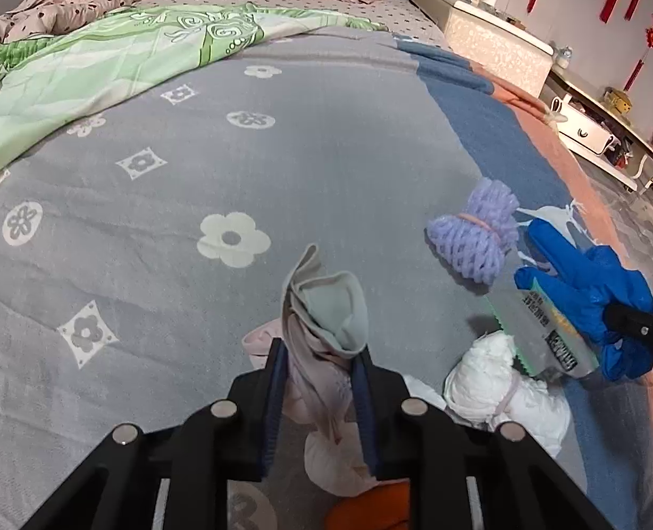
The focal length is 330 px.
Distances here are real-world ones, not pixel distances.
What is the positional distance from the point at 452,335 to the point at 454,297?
0.094 ft

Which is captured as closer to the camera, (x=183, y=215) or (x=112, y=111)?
(x=183, y=215)

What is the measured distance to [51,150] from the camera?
229 millimetres

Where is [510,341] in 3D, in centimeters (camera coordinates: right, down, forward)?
(10.1, 4.2, 15.5)

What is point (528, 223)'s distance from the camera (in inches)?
10.18

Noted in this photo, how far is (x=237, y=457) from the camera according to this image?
0.062m

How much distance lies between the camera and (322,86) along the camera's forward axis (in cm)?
35.1

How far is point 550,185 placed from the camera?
0.301m

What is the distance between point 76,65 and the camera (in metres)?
0.314

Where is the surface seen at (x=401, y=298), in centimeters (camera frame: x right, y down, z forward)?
(4.8, 2.1, 20.4)

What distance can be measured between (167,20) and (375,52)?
374mm

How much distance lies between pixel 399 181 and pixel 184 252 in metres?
0.179

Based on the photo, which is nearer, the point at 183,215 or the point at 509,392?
the point at 509,392

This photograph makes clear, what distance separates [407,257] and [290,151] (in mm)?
134

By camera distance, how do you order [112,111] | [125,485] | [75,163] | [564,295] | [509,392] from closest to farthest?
[125,485] → [509,392] → [564,295] → [75,163] → [112,111]

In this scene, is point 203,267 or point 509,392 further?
point 203,267

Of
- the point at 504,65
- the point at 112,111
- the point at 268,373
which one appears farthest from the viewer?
the point at 504,65

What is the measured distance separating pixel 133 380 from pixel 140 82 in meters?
0.343

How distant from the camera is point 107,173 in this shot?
0.732ft

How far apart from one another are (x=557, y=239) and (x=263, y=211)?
231mm

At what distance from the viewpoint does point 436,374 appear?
0.580 feet

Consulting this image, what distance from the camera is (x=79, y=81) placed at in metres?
0.292

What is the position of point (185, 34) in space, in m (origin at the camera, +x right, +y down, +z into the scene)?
(-0.220, -0.367, 0.388)
